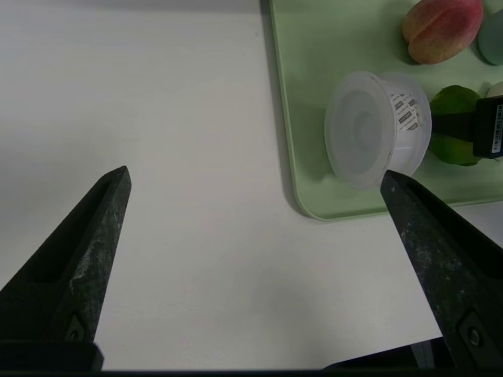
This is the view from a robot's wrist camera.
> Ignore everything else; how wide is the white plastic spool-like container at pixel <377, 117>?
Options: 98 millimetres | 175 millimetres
98 millimetres
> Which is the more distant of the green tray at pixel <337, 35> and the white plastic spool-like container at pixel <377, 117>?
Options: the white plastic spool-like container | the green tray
the green tray
